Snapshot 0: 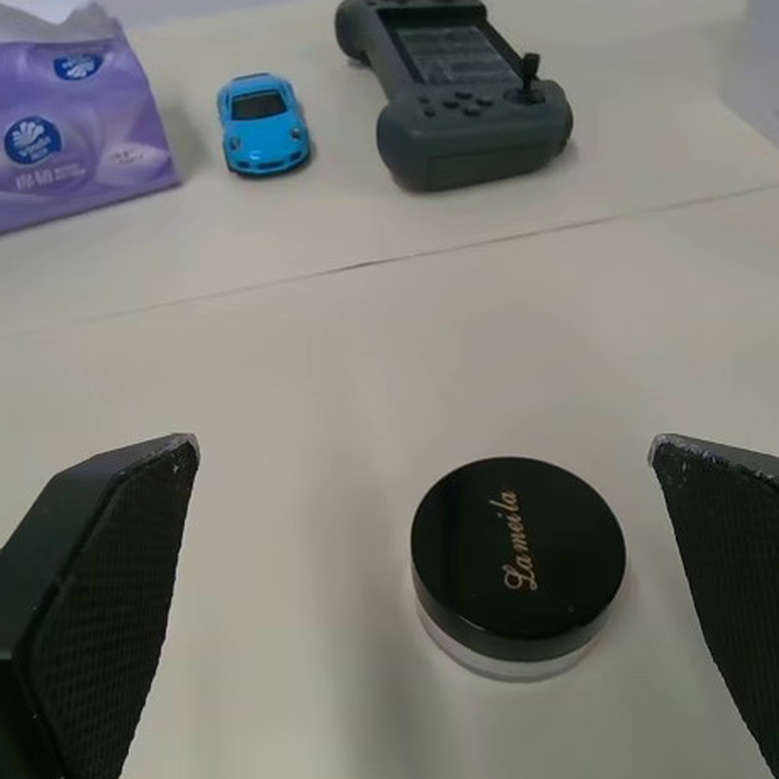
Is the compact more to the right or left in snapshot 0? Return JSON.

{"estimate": "right"}

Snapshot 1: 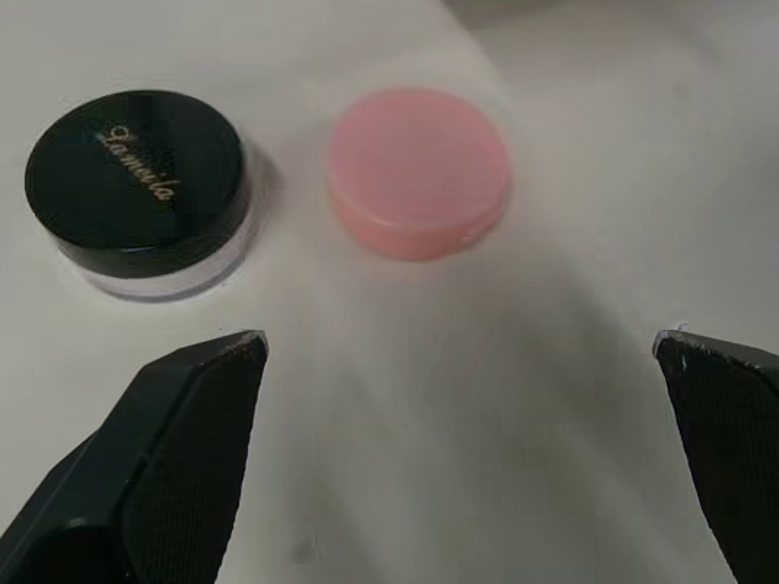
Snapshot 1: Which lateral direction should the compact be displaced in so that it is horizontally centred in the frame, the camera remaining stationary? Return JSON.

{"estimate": "right"}

